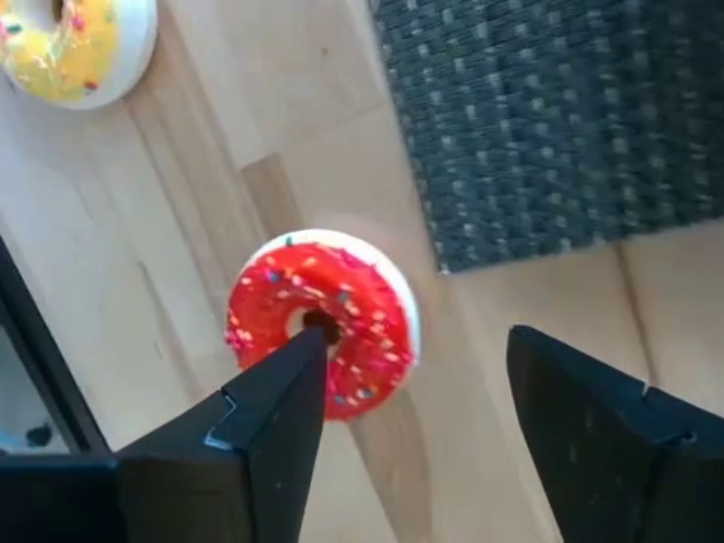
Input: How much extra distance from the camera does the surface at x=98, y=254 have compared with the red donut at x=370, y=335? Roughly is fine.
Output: roughly 5 centimeters
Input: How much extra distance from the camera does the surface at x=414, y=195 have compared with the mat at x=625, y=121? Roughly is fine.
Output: roughly 2 centimeters
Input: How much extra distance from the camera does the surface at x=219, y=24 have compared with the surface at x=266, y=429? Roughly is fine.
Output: roughly 7 centimeters
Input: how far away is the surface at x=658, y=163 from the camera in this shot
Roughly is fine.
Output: roughly 11 centimeters
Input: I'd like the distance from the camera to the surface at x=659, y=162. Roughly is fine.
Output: roughly 11 centimeters
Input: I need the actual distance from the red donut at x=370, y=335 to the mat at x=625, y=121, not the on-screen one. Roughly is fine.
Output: roughly 8 centimeters
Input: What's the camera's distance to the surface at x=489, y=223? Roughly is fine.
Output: roughly 12 centimeters
